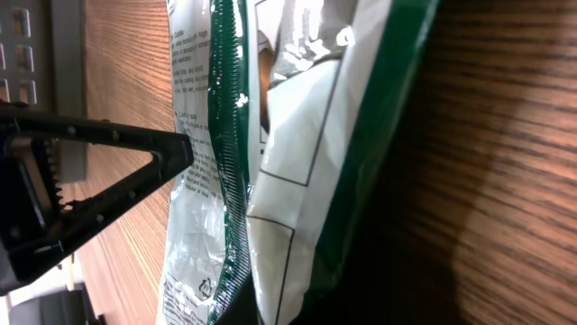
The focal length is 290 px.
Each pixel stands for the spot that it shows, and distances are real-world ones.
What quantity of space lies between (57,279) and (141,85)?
8.302 feet

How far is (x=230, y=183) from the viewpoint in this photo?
0.349ft

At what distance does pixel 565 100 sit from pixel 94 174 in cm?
41.9

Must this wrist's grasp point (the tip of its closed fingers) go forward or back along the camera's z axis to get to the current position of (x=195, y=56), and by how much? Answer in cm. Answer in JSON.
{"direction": "forward", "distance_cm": 1.9}

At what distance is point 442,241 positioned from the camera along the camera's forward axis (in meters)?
0.065

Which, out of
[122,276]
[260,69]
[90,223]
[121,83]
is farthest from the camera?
[122,276]

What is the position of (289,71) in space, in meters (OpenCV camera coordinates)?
(0.001, -0.019, 0.061)

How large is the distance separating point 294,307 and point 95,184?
37.6 centimetres

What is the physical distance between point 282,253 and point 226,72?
0.062 m

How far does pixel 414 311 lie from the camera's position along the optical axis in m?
0.071

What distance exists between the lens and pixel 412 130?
6.8 centimetres

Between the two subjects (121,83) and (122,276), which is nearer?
(121,83)

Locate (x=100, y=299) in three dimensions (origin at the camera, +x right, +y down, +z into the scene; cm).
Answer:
(-26.2, 19.4, 40.9)

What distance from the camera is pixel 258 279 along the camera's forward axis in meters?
0.065

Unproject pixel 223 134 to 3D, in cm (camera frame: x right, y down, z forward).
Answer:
(-2.2, -0.9, 10.4)

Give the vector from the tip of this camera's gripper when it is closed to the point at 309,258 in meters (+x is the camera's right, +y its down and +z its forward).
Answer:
(0.005, -0.014, -0.031)

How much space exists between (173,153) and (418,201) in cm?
11.3

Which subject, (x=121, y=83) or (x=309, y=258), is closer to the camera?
(x=309, y=258)

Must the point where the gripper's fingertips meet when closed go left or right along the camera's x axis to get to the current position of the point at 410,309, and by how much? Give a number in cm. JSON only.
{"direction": "right", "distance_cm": 3.1}

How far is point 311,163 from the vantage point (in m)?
0.060

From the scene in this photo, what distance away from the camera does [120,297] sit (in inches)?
12.37

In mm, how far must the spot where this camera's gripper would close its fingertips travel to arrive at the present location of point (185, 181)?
76

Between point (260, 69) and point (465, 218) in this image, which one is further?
point (260, 69)

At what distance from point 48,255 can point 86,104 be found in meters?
0.307

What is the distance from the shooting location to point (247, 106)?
0.297 ft

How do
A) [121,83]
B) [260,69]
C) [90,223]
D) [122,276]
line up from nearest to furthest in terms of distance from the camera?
[260,69] < [90,223] < [121,83] < [122,276]

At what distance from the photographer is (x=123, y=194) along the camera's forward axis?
0.130 m
